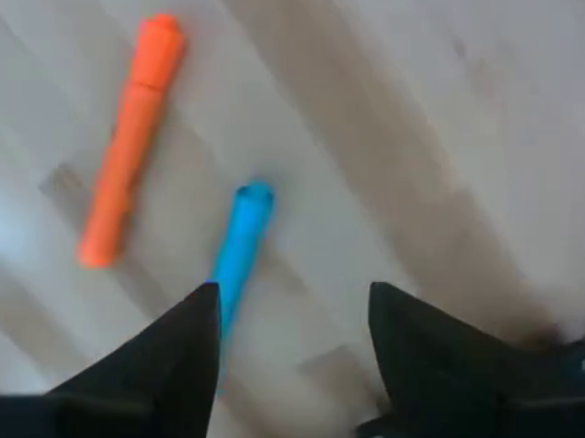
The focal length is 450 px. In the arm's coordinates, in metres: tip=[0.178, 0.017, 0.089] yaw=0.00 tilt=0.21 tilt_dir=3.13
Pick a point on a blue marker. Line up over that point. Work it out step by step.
Blue marker: at (255, 196)
Spot straight below the gripper: (323, 183)
Offset right in the picture ≈ -0.029 m
Offset up in the picture ≈ -0.005 m
Picture right, in the arm's axes = (cos(yaw), sin(yaw)) = (cos(0.00), sin(0.00)) = (1.000, 0.000)
Picture up, in the arm's axes = (-sin(yaw), cos(yaw)) = (0.000, 1.000)
Move = offset right × picture right + offset up × picture up = -0.029 × (1.000, 0.000) + (-0.005) × (0.000, 1.000) = (-0.029, -0.005) m
New position = tip + move = (0.178, 0.017) + (-0.029, -0.005) = (0.149, 0.012) m
Distance to move = √((-0.029)² + (-0.005)²) = 0.029 m
Lined up before the move (within 0.02 m)? 0.029 ≥ 0.02, so no
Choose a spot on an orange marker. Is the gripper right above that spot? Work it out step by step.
Orange marker: at (156, 54)
Spot straight below the gripper: (323, 183)
Offset right in the picture ≈ -0.071 m
Offset up in the picture ≈ 0.055 m
Picture right, in the arm's axes = (cos(yaw), sin(yaw)) = (cos(0.00), sin(0.00)) = (1.000, 0.000)
Picture up, in the arm's axes = (-sin(yaw), cos(yaw)) = (0.000, 1.000)
Move = offset right × picture right + offset up × picture up = -0.071 × (1.000, 0.000) + 0.055 × (0.000, 1.000) = (-0.071, 0.055) m
New position = tip + move = (0.178, 0.017) + (-0.071, 0.055) = (0.107, 0.072) m
Distance to move = √((-0.071)² + 0.055²) = 0.090 m
Lined up (within 0.02 m)? 0.090 ≥ 0.02, so no
